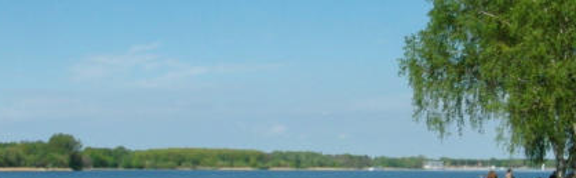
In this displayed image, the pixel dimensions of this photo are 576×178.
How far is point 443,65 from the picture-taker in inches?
1441

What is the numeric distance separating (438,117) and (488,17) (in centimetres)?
425

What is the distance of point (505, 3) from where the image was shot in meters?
35.5

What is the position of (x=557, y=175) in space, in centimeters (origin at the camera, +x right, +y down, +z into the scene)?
(962, 310, 3573)

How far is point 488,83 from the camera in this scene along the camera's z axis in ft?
115

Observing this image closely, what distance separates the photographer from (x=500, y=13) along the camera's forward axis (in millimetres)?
35715

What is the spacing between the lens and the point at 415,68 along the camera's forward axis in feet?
122

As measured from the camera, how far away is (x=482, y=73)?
33.8 m

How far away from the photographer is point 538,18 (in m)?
32.4

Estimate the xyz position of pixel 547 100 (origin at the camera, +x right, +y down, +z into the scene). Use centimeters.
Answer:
(819, 35, 3153)

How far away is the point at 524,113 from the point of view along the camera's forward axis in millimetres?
32720

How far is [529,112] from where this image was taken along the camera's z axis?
32621mm

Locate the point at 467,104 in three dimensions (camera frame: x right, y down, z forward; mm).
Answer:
(6573, 555, 36638)
